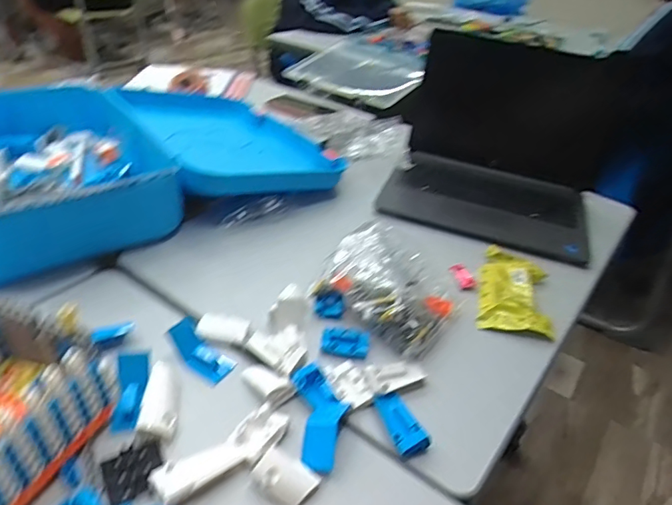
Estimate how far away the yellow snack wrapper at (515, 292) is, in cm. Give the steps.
Edges: (499, 246), (499, 331)
Actual size: about 10.8 cm
Size in the image = 331 - 246 = 85 px
Focal length: about 520 px
Distance from the camera = focal length * actual size / size in the image = 520 * 10.8 / 85 = 66.1 cm
